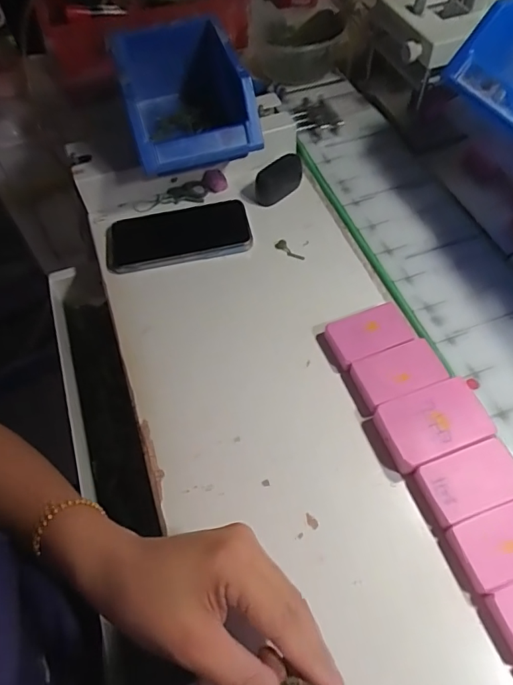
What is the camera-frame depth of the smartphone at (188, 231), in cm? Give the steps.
Edges: (106, 250), (250, 225)
Physical span across the view ~ 15.8 cm
Span in pixels = sqrt((250 - 106)**2 + (250 - 225)**2) = 146 px
Focal length ~ 480 px
Depth = focal length * physical span / span in pixels = 480 * 15.8 / 146 = 51.9 cm
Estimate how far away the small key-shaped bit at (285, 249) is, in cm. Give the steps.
Edges: (277, 242), (304, 260)
Physical span across the view ~ 3.4 cm
Span in pixels = sqrt((304 - 277)**2 + (260 - 242)**2) = 32 px
Depth = focal length * physical span / span in pixels = 480 * 3.4 / 32 = 51.0 cm
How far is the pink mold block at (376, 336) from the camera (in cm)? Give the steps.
Edges: (331, 349), (404, 316)
Physical span across the view ~ 7.2 cm
Span in pixels = sqrt((404 - 331)**2 + (349 - 316)**2) = 80 px
Depth = focal length * physical span / span in pixels = 480 * 7.2 / 80 = 43.2 cm
